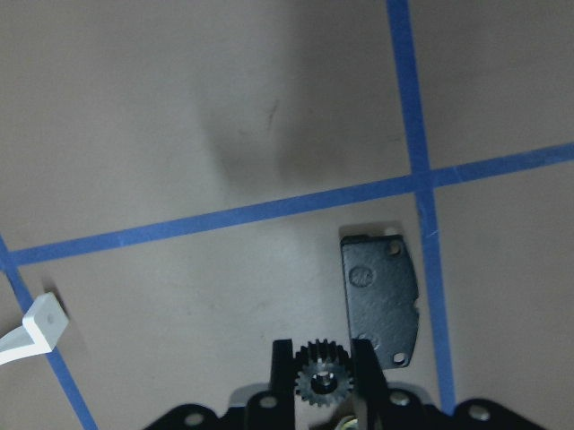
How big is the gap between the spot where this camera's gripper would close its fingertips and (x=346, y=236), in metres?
0.090

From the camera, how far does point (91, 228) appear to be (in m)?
0.235

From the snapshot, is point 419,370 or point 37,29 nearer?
point 37,29

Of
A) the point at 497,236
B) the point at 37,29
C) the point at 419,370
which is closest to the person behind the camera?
the point at 37,29

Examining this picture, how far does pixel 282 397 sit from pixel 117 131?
0.164 metres

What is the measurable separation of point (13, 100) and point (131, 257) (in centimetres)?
10.1

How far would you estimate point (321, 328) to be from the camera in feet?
0.841

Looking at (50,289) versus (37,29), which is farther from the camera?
(50,289)

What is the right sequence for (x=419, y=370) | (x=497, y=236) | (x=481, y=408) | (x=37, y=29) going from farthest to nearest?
(x=419, y=370) > (x=497, y=236) > (x=37, y=29) > (x=481, y=408)

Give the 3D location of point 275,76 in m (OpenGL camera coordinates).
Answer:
(-0.007, 0.069, -0.206)

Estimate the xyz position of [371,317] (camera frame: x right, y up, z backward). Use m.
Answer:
(0.048, -0.059, -0.241)

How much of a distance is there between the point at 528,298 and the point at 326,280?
0.121 metres

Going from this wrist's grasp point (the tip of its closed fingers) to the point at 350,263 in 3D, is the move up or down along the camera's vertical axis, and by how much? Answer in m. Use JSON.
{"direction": "up", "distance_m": 0.031}

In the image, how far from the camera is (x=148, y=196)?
0.747 feet

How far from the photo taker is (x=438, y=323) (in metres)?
0.254

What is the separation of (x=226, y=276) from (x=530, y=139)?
18.1cm

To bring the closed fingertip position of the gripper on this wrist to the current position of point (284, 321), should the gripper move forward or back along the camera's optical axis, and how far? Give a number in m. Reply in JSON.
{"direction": "forward", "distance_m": 0.095}

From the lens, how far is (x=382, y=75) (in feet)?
0.673

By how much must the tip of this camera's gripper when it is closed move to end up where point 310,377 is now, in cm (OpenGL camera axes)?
(-0.6, 0.5, 2.5)

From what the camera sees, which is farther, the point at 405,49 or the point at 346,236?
the point at 346,236

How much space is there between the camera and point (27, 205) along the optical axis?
0.230 m

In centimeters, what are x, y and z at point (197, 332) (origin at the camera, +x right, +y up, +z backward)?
(-5.7, -7.2, -25.8)

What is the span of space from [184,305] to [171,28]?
15.4cm

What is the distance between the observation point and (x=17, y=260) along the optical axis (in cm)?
24.2

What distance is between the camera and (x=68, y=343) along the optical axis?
26.2 centimetres

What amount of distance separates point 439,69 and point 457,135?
3.5 centimetres

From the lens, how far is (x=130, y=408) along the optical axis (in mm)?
280
